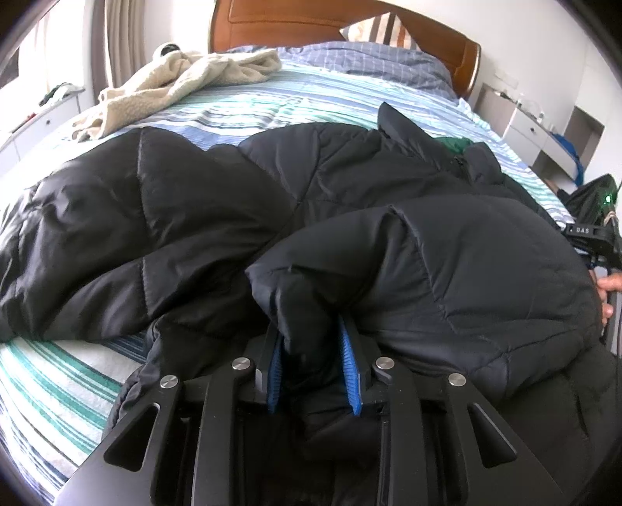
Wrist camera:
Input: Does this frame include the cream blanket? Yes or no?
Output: yes
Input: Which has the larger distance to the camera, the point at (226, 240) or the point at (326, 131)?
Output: the point at (326, 131)
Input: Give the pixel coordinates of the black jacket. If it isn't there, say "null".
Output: (186, 217)
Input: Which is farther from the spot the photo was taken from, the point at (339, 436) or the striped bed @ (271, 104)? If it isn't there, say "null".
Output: the striped bed @ (271, 104)
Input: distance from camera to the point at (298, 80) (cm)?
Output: 57.0 cm
